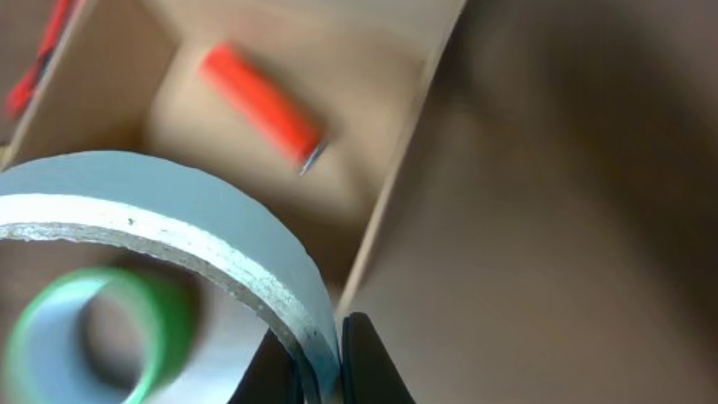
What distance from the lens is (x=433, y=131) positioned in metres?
0.33

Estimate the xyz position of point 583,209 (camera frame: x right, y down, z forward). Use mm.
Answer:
(148, 4, 317)

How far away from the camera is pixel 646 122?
32.5cm

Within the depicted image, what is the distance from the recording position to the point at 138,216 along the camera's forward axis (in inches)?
2.45

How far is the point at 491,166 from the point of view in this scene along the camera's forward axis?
32.2 centimetres

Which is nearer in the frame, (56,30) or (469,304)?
(469,304)

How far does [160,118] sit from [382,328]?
21.4 centimetres

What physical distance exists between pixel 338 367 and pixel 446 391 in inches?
9.80

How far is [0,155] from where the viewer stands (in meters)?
0.32

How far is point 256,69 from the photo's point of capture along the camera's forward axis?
1.077ft

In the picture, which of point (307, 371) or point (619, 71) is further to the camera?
point (619, 71)

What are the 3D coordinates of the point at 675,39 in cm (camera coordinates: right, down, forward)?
(22.2, -11.4, 33.3)

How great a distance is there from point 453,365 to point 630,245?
0.457 feet

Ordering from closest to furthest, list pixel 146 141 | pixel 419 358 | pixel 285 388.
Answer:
pixel 285 388 → pixel 419 358 → pixel 146 141

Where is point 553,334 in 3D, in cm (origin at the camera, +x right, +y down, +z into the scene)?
(12.3, 8.3, 30.7)

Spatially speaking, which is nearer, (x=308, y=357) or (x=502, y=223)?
(x=308, y=357)

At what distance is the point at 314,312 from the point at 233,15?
0.24 meters

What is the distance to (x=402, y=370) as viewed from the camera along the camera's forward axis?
30.4 cm

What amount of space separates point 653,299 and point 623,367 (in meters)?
0.05

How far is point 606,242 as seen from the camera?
314 mm

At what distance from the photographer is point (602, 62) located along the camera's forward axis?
13.04 inches

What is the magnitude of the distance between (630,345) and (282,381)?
305 mm

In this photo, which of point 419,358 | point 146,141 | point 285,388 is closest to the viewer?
point 285,388
